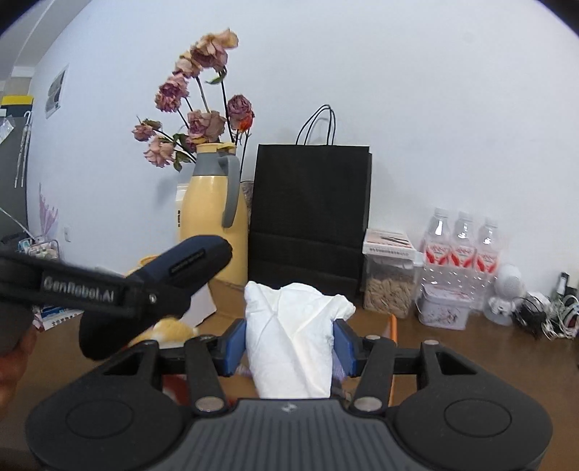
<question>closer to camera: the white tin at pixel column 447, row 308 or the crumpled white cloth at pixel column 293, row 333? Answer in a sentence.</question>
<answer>Of the two, the white tin at pixel column 447, row 308 and the crumpled white cloth at pixel column 293, row 333, the one nearest the camera is the crumpled white cloth.</answer>
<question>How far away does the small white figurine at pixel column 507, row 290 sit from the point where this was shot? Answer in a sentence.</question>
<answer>The small white figurine at pixel column 507, row 290 appears at a camera distance of 17.9 inches.</answer>
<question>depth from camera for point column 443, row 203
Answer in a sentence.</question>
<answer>Along the camera's viewing axis, point column 443, row 203 is 21.0 inches out.</answer>
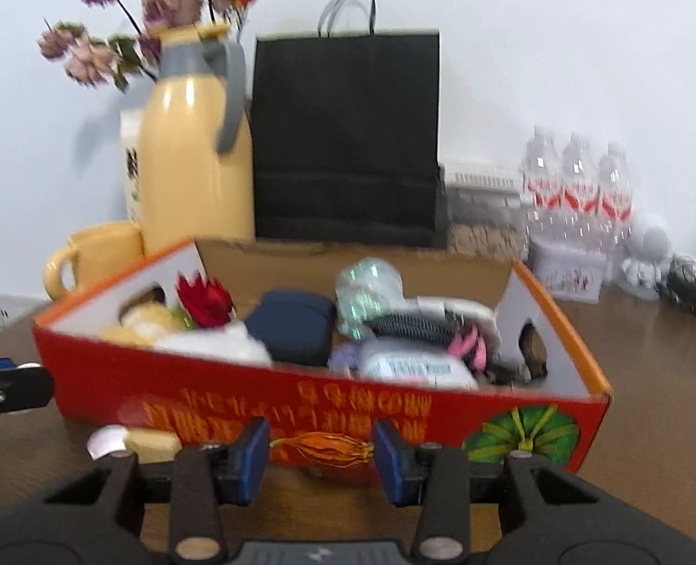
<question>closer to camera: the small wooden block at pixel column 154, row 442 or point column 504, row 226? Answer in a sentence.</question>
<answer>Of the two, the small wooden block at pixel column 154, row 442 and point column 504, row 226, the one nearest the camera is the small wooden block at pixel column 154, row 442.</answer>
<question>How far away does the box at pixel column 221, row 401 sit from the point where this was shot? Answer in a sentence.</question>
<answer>The box at pixel column 221, row 401 appears at a camera distance of 7.4 inches.</answer>
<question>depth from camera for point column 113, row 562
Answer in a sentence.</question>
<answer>Along the camera's viewing axis, point column 113, row 562 is 1.7 inches out.</answer>
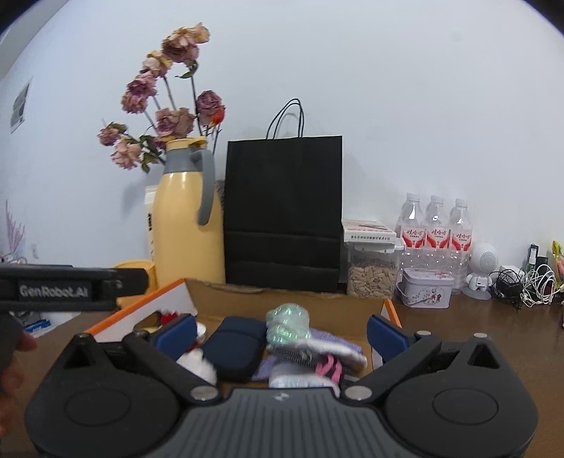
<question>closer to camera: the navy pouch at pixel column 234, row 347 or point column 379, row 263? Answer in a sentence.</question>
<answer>Of the two, the navy pouch at pixel column 234, row 347 and point column 379, row 263, the one nearest the camera is the navy pouch at pixel column 234, row 347.</answer>
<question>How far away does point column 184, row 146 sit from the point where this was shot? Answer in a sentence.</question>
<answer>Point column 184, row 146 appears at a camera distance of 16.3 inches.</answer>
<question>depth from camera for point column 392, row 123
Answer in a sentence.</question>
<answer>Along the camera's viewing axis, point column 392, row 123 is 20.7 inches out.</answer>
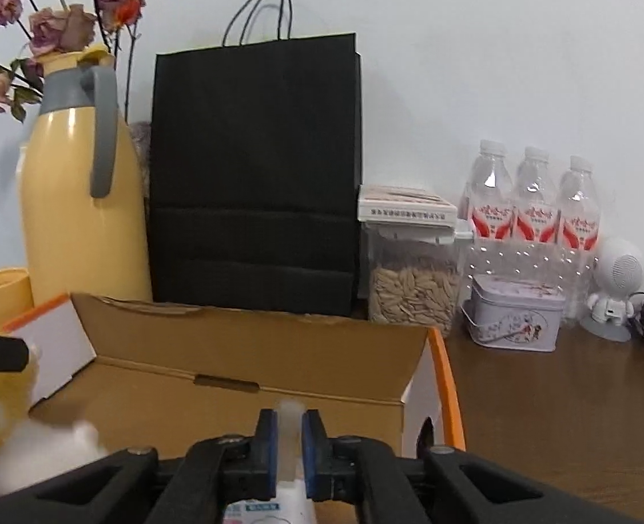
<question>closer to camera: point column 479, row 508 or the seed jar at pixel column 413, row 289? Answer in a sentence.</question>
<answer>Of the two, point column 479, row 508 and the seed jar at pixel column 413, row 289, the one nearest the camera is point column 479, row 508.</answer>
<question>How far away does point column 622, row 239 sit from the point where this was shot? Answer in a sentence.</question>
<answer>Point column 622, row 239 appears at a camera distance of 18.9 inches.</answer>
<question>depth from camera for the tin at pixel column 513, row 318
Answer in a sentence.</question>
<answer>Along the camera's viewing axis, the tin at pixel column 513, row 318 is 16.8 inches out.</answer>
